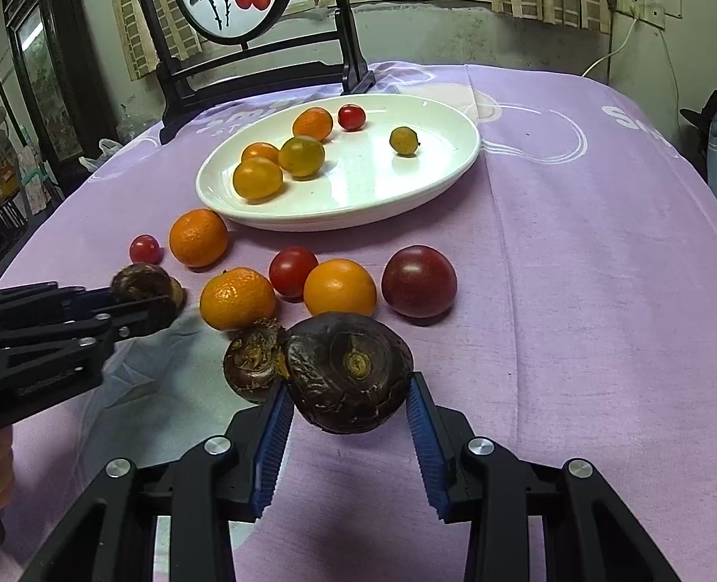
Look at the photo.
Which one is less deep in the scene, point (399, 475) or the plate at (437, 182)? Point (399, 475)
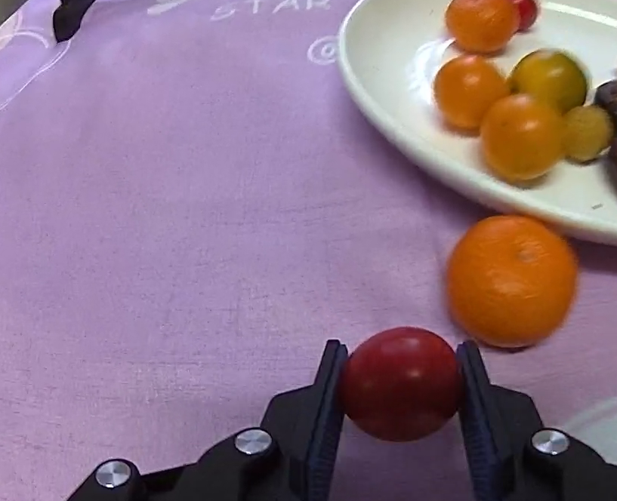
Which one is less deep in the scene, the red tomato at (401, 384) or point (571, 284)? The red tomato at (401, 384)
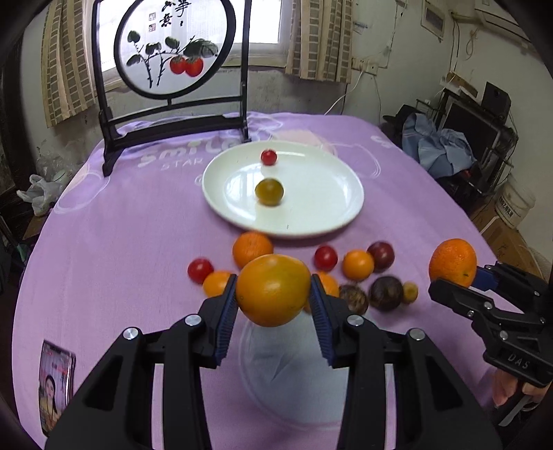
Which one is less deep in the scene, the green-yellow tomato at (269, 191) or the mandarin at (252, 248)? The mandarin
